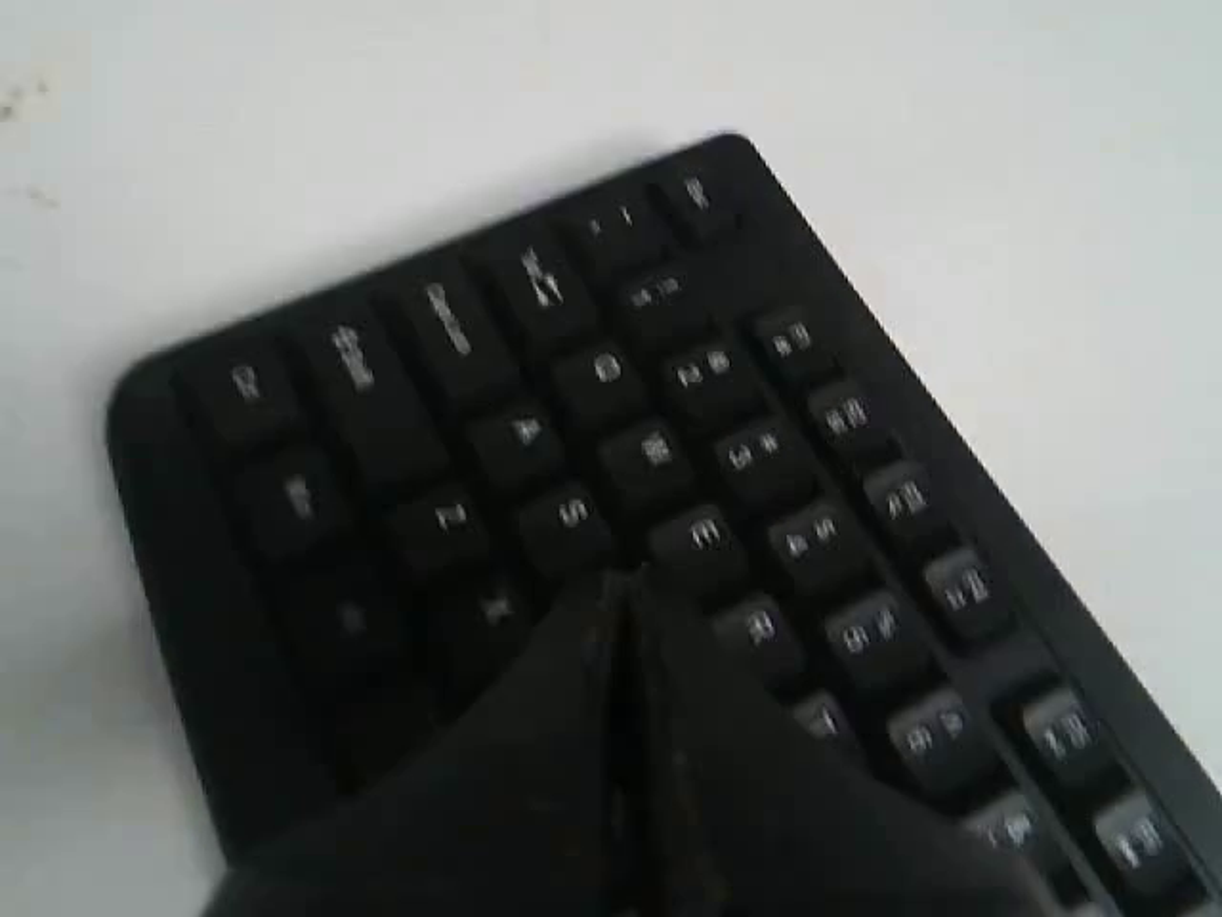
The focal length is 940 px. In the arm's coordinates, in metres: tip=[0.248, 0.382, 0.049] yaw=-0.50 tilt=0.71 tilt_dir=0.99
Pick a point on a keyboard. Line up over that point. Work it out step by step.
Keyboard: pixel (575, 461)
Going straight down, the gripper lands at: (589, 707)
Gap right in the picture ≈ -0.004 m
Gap up in the picture ≈ 0.041 m
Picture right, in the arm's axes = (cos(yaw), sin(yaw)) = (cos(-0.50), sin(-0.50)) = (0.878, -0.479)
Picture up, in the arm's axes = (-sin(yaw), cos(yaw)) = (0.479, 0.878)
Move = gap right × picture right + gap up × picture up = -0.004 × (0.878, -0.479) + 0.041 × (0.479, 0.878) = (0.016, 0.038) m
Target = tip + move = (0.248, 0.382) + (0.016, 0.038) = (0.264, 0.420) m
Distance to move = √(0.016² + 0.038²) = 0.041 m
Lined up to begin with (within 0.02 m)? 0.041 ≥ 0.02, so no
